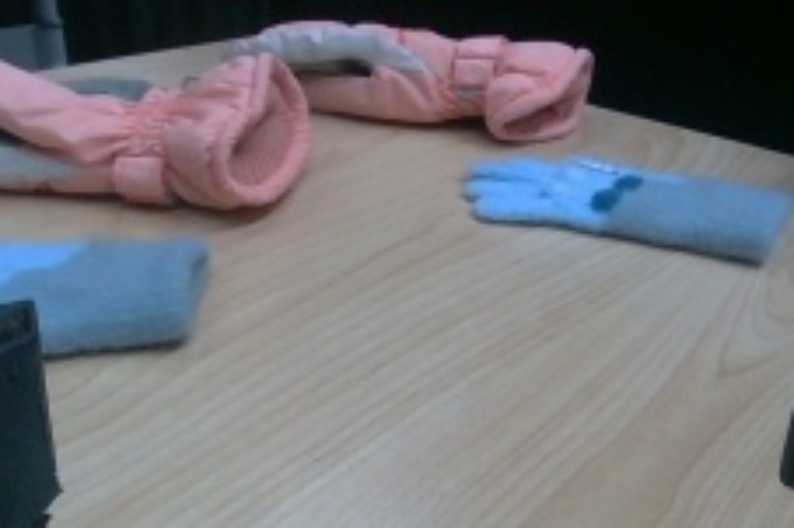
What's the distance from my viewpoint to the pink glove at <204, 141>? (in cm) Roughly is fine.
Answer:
29 centimetres
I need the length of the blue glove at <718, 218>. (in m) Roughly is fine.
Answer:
0.13 metres
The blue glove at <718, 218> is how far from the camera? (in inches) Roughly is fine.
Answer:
12 inches
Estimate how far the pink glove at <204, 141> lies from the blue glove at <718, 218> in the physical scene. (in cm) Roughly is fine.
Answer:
21 centimetres
